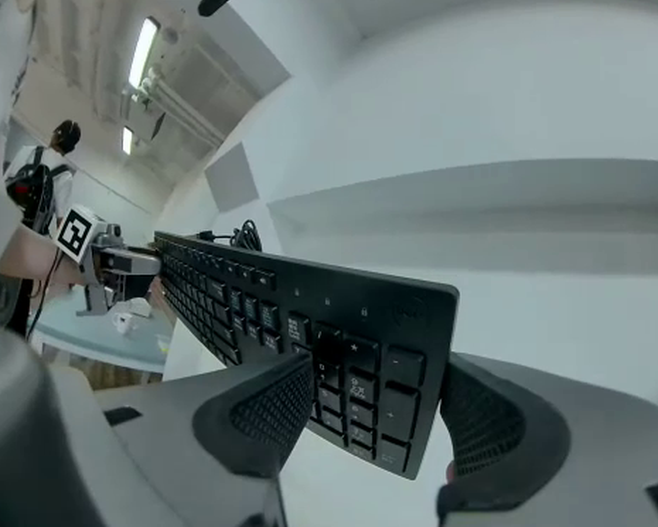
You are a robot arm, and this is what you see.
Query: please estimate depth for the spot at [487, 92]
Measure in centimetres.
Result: Roughly 33 cm.
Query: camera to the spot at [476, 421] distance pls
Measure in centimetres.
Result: Roughly 5 cm.
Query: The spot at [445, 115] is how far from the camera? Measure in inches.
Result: Roughly 15 in.
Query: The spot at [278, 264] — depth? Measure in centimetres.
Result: Roughly 11 cm.
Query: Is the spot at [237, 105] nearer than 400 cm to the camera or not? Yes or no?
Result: Yes.
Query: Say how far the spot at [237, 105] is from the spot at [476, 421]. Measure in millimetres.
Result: Roughly 3184 mm.
